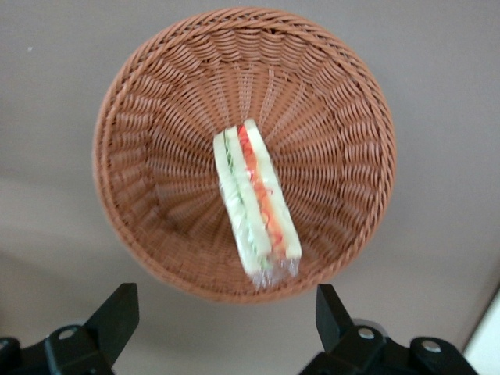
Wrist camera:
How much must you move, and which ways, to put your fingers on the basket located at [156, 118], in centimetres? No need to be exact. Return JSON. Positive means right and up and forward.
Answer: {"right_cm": -9, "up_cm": 10, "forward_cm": 18}
